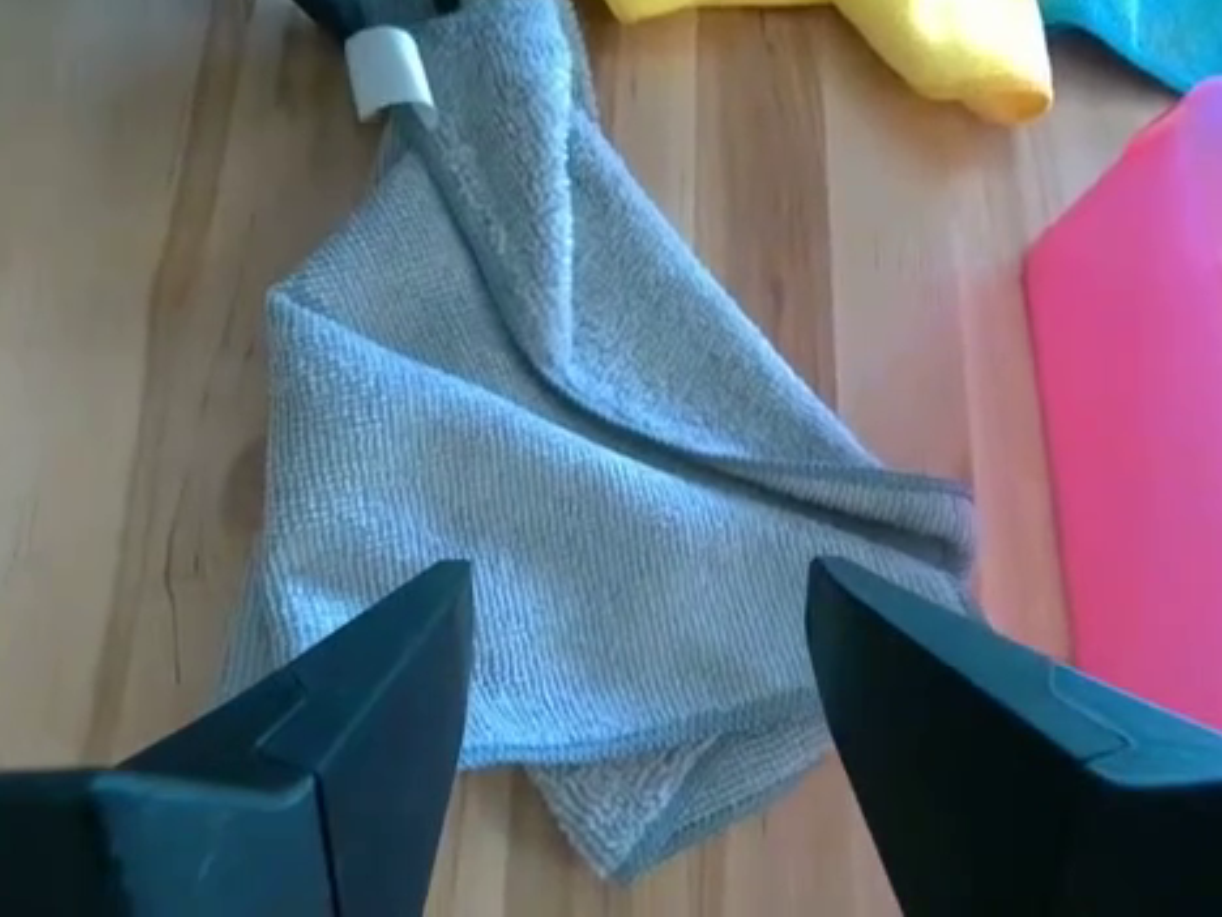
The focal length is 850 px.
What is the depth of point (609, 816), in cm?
19.4
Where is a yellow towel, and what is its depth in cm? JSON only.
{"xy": [951, 27], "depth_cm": 26.7}
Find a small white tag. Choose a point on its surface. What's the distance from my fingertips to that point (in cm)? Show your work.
Where the fingertips would meet: at (646, 594), depth ≈ 10.9 cm
Small white tag: at (382, 53), depth ≈ 21.8 cm
Ahead = object depth - fingertip depth = 21.8 - 10.9 = 10.9 cm
Right of the fingertips ≈ -5.7 cm
Down from the fingertips ≈ -12.1 cm
Straight-line distance = sqrt(ahead^2 + right^2 + down^2) = sqrt(10.9^2 + (-5.7)^2 + (-12.1)^2) = 17.3 cm
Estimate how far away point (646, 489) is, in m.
0.213
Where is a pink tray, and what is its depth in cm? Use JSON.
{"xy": [1207, 275], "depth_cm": 20.7}
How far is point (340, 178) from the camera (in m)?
0.234
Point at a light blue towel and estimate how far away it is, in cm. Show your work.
Pixel: (544, 419)
Edge pixels: (320, 248), (767, 800)
Size in pixels = sqrt((767 - 320)^2 + (800 - 248)^2) = 710 px
Actual size ≈ 17.7 cm
Depth = focal length * actual size / size in pixels = 850 * 17.7 / 710 = 21.2 cm
